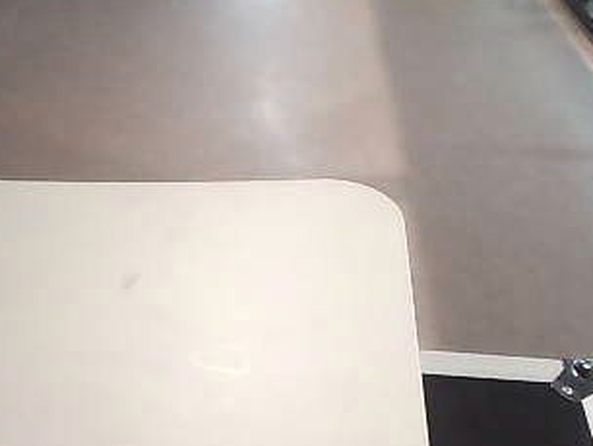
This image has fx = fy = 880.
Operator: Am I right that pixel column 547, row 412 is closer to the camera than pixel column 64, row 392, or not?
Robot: No.
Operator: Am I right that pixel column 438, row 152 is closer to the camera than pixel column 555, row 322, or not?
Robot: No.
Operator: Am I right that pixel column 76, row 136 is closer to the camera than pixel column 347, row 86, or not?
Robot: Yes.
